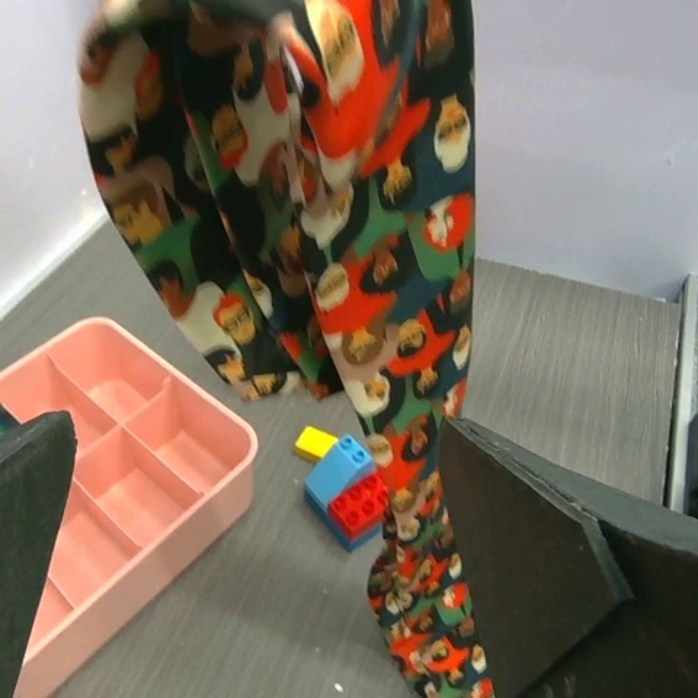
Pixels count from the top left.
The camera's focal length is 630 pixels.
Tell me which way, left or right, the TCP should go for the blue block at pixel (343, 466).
right
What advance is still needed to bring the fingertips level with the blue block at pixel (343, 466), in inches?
6.9 in
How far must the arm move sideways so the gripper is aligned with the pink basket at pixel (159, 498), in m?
0.090 m left
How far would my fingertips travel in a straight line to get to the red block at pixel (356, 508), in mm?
377 mm
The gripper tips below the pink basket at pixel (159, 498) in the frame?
no
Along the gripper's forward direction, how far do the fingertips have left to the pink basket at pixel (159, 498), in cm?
17.7 cm
